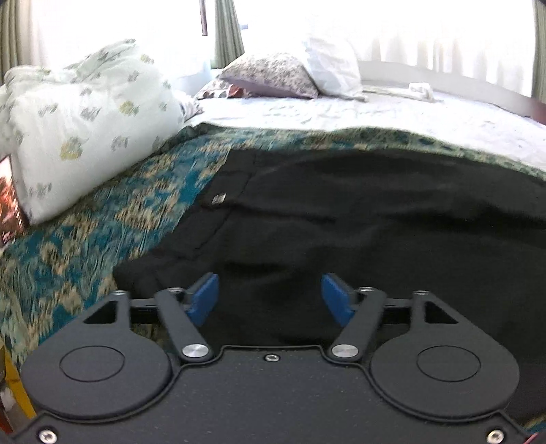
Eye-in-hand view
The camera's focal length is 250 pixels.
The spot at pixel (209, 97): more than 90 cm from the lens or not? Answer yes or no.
Yes

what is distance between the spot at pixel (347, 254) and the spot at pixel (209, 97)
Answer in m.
1.321 m

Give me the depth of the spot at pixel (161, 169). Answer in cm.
45.6 cm

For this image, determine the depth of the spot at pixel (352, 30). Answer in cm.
121.4 cm

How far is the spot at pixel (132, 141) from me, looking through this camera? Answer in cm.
43.7 cm

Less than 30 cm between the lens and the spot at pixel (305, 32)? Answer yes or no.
No

